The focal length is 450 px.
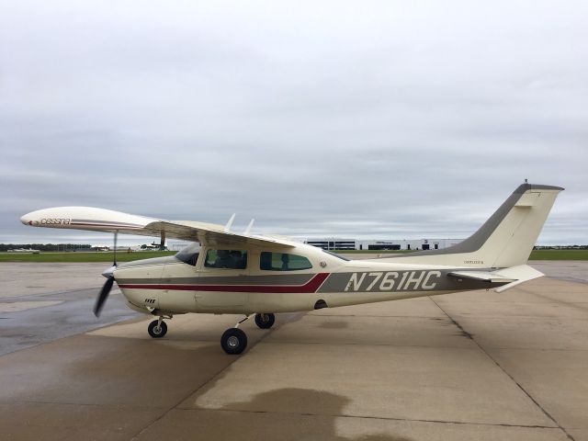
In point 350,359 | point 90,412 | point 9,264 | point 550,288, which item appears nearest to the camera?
point 90,412

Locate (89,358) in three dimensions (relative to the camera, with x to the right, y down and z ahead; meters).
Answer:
(-3.59, 2.43, 7.89)

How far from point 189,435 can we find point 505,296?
1606 centimetres

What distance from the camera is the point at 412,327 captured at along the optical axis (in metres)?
11.0

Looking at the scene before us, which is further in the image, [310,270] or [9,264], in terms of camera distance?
[9,264]

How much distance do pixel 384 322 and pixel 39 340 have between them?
807 centimetres

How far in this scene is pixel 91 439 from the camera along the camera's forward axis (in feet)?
15.0

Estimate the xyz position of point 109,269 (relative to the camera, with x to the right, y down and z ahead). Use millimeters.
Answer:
(-3906, 1042, 9523)

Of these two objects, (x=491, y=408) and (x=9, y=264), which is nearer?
(x=491, y=408)

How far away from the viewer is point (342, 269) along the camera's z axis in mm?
9047

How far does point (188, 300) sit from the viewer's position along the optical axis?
30.1 feet

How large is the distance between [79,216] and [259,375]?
3920mm

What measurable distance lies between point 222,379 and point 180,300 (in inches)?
115

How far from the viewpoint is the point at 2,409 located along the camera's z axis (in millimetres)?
5434

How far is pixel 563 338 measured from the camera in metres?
9.58

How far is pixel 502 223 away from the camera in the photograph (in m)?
9.25

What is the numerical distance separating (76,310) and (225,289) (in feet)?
23.6

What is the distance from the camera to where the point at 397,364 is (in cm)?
753

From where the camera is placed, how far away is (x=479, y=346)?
8.88m

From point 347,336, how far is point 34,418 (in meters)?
6.30

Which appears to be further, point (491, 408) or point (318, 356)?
point (318, 356)

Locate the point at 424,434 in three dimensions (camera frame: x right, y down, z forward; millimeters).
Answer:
(1374, 2242, 4715)

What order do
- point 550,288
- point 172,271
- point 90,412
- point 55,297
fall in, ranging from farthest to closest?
1. point 550,288
2. point 55,297
3. point 172,271
4. point 90,412
